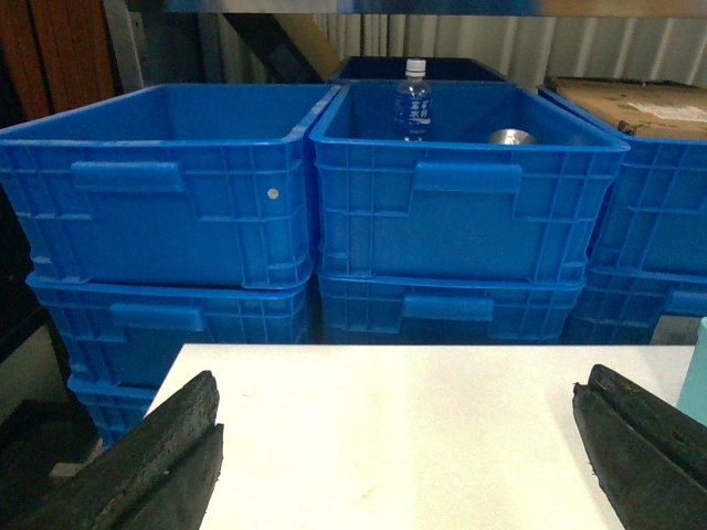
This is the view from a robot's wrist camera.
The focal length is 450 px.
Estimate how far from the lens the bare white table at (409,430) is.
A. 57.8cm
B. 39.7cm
B. 39.7cm
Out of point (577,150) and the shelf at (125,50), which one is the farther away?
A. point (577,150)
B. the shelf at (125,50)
B. the shelf at (125,50)
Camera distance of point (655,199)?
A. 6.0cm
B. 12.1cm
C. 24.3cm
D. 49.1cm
D. 49.1cm
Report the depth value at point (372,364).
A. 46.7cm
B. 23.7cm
A. 46.7cm
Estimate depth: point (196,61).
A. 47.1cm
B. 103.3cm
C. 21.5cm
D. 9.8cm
B. 103.3cm
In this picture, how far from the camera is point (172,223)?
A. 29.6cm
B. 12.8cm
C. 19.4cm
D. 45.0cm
D. 45.0cm
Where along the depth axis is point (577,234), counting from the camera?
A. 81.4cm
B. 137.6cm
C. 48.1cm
C. 48.1cm
